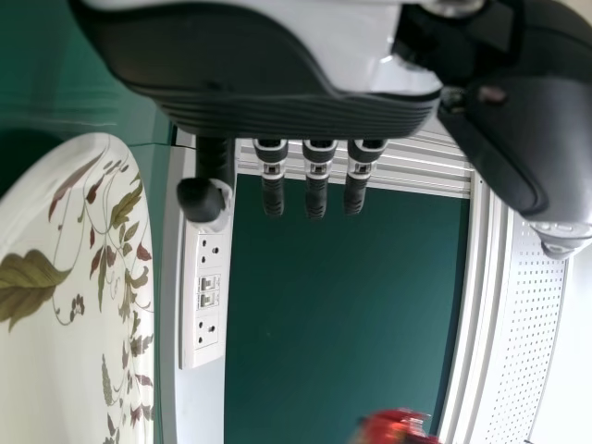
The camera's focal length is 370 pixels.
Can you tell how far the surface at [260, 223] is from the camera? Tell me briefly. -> Around 53.4 cm.
